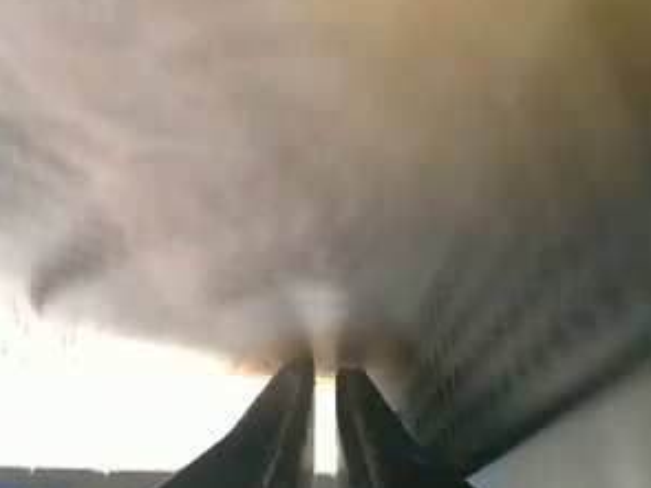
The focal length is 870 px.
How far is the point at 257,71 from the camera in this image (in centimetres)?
7.4

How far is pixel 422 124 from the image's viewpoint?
8.2cm

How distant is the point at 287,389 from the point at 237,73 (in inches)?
2.52

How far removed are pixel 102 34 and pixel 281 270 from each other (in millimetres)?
50

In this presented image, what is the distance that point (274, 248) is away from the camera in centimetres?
10.6

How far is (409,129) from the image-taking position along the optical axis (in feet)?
0.27

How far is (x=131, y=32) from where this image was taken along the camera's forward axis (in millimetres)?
69

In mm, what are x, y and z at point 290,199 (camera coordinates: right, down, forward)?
(-4, -5, 95)

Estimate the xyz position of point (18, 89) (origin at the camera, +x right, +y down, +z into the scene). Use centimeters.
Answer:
(-2.6, -1.3, 7.5)

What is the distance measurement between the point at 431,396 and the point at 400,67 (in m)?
0.07

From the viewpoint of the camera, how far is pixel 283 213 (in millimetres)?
98

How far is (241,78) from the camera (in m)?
0.07

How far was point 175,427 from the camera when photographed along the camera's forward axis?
18.9cm

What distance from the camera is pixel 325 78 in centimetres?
7.5

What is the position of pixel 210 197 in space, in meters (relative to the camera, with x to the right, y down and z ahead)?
(-0.012, -0.005, 0.094)

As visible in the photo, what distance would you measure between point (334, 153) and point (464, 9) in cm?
2.3
